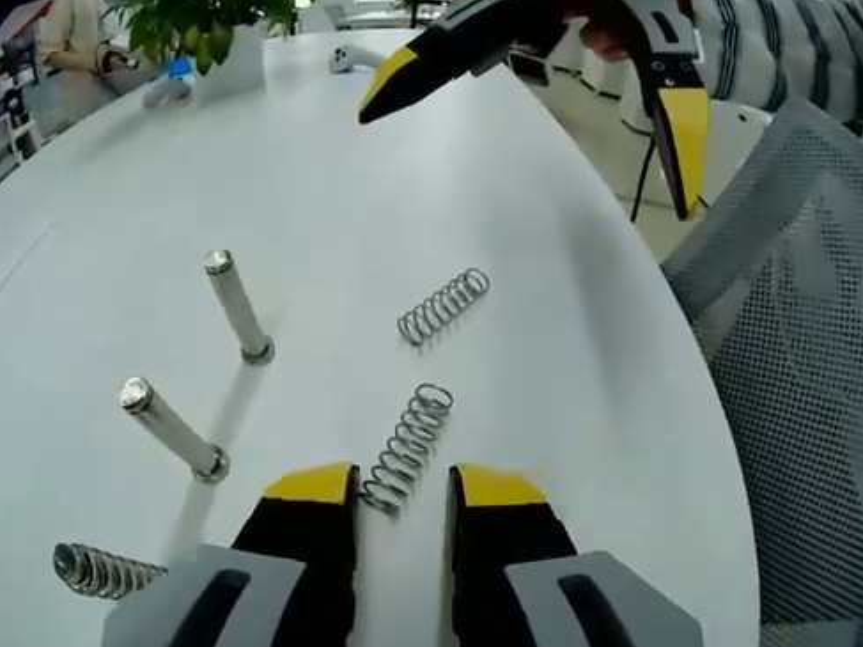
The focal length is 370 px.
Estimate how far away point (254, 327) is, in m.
0.15
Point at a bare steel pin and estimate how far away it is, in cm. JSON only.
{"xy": [172, 428], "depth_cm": 9.6}
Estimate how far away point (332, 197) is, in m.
0.27
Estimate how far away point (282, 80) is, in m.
0.60
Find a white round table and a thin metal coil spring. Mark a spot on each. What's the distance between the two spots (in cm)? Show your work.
White round table: at (601, 367), depth ≈ 16.1 cm
Thin metal coil spring: at (408, 447), depth ≈ 13.6 cm
Offset across the image ≈ 9.6 cm
Depth offset = 16.1 − 13.6 = 2.5 cm
Straight-line distance = √(offset across the image² + depth offset²) = √(9.6² + 2.5²) = 9.9 cm
